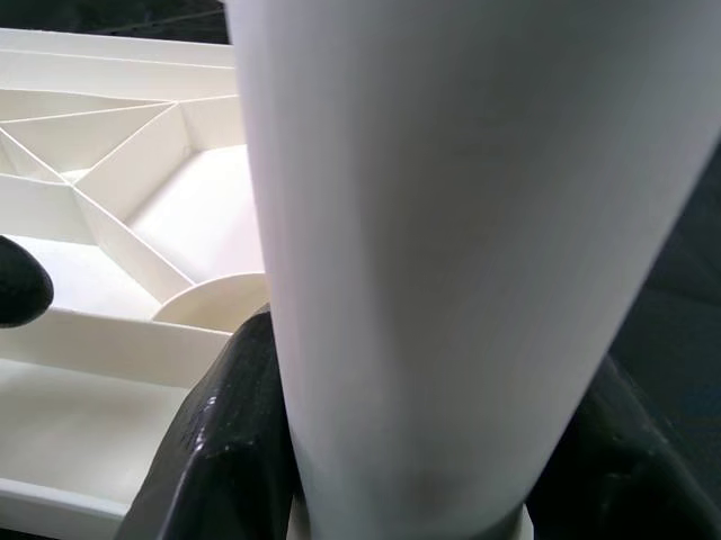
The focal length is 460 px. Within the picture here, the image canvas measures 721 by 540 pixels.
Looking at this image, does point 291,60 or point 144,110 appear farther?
point 144,110

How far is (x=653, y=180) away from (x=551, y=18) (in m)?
0.021

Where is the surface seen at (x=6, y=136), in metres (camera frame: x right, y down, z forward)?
(-0.165, -0.059, 0.212)

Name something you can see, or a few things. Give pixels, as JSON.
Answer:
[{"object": "leg", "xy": [451, 248]}]

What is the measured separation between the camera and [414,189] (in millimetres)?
46

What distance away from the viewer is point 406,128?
44mm

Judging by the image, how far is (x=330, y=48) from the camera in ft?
0.137

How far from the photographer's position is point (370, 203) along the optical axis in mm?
48

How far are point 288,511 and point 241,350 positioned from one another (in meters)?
0.023

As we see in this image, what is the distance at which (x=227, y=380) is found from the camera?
0.198 feet

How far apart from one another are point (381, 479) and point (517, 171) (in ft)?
0.127

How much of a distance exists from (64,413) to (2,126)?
0.166 meters

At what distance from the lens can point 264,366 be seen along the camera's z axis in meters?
0.062

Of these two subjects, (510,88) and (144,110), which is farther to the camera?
(144,110)

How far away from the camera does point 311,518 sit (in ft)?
0.210

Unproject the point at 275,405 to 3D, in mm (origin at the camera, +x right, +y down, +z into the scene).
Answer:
(-11, 18, 59)

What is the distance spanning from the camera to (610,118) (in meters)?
0.043
